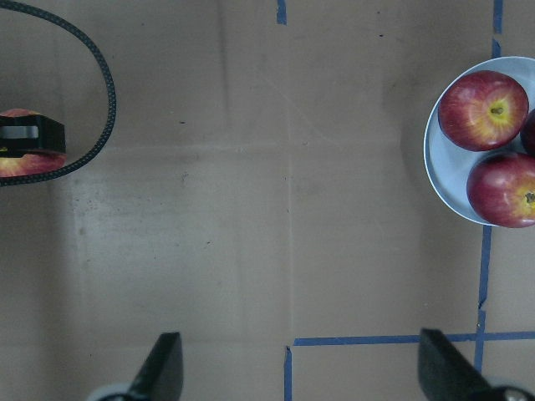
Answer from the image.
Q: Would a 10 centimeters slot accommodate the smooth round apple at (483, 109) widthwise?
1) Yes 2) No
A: 1
